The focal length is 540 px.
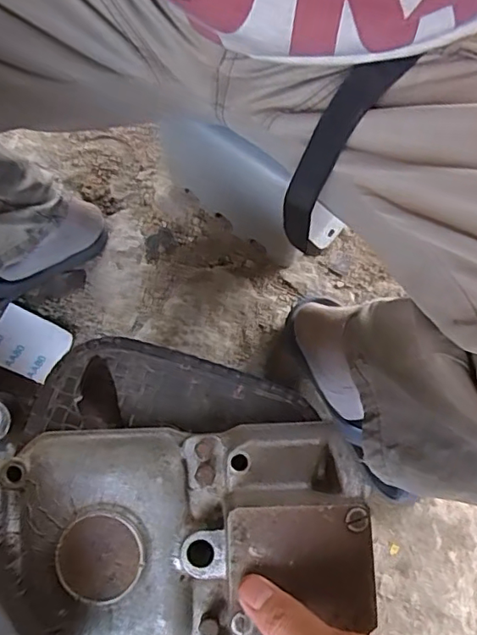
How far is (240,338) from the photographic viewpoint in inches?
25.77

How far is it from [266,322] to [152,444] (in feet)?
1.169

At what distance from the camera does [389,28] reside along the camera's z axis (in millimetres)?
312

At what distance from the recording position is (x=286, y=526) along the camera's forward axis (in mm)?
258

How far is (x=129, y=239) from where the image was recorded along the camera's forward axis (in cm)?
69.5

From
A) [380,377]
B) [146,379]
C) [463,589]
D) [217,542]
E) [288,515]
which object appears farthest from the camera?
[463,589]

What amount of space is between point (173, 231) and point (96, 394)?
37.8 centimetres

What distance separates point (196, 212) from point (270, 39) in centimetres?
38.8

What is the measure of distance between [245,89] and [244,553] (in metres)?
0.308

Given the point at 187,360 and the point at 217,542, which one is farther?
the point at 187,360

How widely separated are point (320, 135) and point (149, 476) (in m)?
0.242

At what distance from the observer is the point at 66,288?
0.679 metres

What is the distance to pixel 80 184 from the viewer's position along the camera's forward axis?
2.323 ft

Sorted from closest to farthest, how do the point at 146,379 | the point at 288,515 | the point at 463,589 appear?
the point at 288,515 → the point at 146,379 → the point at 463,589

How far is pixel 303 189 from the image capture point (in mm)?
388

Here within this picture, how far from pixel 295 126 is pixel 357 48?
0.079 m

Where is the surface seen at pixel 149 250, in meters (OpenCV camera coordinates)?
(-0.115, -0.085, 0.692)

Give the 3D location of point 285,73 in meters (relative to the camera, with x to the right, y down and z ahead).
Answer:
(0.031, -0.164, 0.373)

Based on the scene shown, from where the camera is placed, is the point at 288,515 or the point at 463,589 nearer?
the point at 288,515

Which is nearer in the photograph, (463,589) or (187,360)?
(187,360)

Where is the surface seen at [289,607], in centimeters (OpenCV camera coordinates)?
(2.2, 13.0, 23.2)

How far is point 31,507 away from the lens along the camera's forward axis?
0.965 feet

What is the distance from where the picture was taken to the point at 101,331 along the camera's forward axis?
2.188 feet
